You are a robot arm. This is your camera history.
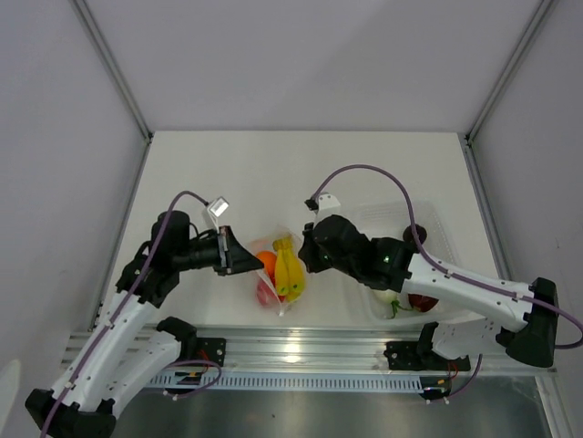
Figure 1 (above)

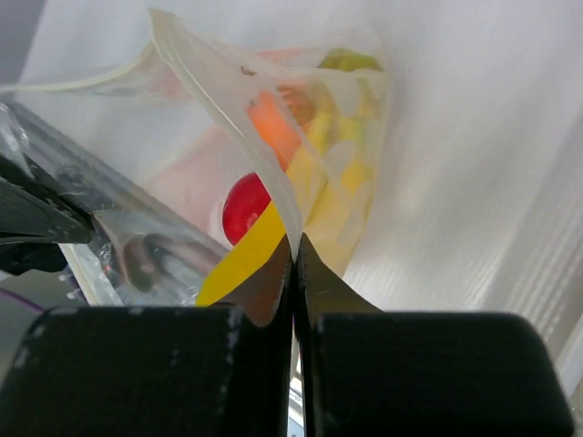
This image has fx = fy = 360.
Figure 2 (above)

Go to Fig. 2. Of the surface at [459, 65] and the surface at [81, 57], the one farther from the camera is the surface at [81, 57].
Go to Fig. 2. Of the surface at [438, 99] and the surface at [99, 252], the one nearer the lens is the surface at [99, 252].
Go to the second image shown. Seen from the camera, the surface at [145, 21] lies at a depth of 16.5 inches.
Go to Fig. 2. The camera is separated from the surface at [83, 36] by 18.2 inches.
